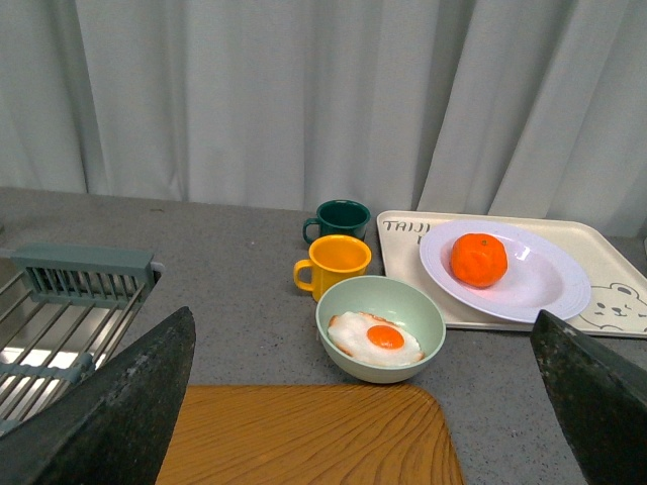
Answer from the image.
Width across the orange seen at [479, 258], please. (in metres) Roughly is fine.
0.07 metres

